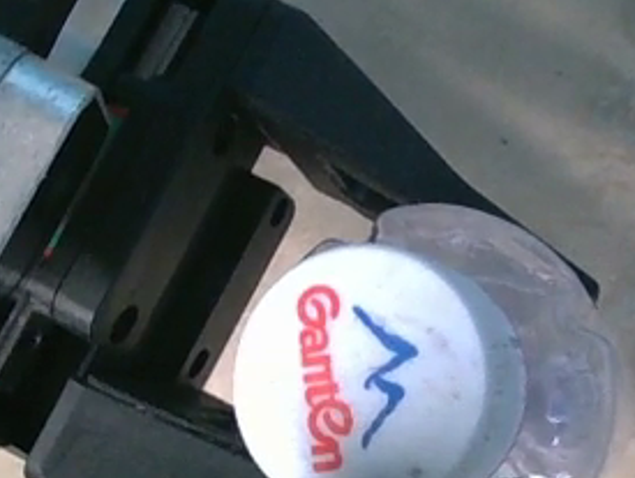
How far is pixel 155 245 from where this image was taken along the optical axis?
0.551 ft

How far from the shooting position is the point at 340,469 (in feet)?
0.340

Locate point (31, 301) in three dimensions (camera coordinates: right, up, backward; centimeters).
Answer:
(-5.1, -1.1, -16.5)

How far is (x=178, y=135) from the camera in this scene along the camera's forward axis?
164 mm

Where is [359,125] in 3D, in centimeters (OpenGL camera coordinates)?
(0.8, 2.1, -16.5)

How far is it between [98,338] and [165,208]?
0.084 ft

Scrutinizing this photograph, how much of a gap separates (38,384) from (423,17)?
0.195 metres

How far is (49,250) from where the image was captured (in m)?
0.162

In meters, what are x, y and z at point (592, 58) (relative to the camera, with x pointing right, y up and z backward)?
(0.089, 0.058, -0.287)

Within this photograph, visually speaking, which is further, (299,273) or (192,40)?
(192,40)

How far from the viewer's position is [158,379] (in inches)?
7.60

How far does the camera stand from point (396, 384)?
10.2 centimetres

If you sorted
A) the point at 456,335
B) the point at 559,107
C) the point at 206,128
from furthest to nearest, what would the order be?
the point at 559,107, the point at 206,128, the point at 456,335

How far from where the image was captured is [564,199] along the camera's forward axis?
0.929ft

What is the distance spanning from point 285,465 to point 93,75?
0.311 feet

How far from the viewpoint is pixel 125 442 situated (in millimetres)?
157

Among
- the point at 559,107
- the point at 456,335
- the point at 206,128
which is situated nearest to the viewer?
the point at 456,335

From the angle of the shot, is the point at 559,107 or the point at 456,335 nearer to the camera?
the point at 456,335

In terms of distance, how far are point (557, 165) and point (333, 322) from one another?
19.9cm

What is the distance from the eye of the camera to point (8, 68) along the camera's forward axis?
0.345ft

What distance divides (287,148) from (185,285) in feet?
0.137

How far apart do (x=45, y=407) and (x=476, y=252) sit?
0.091 metres

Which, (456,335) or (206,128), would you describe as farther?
(206,128)
